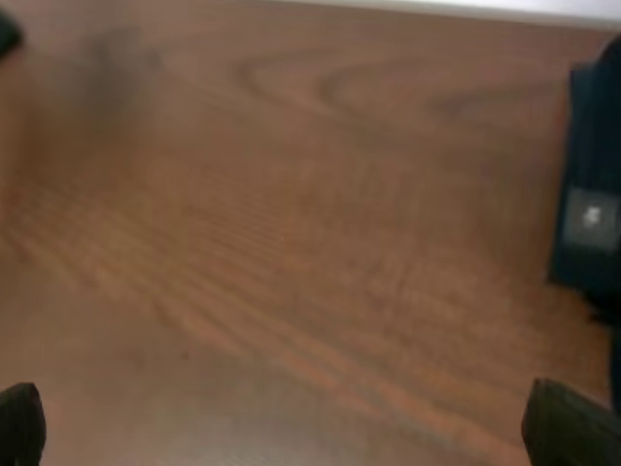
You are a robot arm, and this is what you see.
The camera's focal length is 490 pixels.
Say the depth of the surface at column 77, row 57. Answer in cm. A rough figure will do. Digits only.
55
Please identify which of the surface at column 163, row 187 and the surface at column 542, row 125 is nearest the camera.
surface at column 542, row 125
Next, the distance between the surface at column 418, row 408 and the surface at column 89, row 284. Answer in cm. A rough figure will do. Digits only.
29
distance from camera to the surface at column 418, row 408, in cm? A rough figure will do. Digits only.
32
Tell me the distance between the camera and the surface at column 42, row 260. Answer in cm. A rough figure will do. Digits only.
44
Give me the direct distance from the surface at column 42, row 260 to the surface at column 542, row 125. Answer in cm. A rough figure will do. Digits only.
44
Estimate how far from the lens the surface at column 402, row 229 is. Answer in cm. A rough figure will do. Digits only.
37
